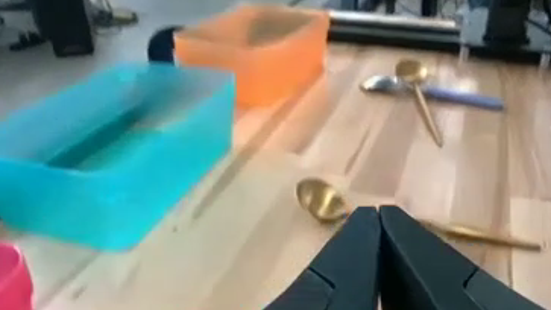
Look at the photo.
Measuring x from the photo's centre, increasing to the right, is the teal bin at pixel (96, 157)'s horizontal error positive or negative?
Negative.
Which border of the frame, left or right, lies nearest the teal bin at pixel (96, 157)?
Left.
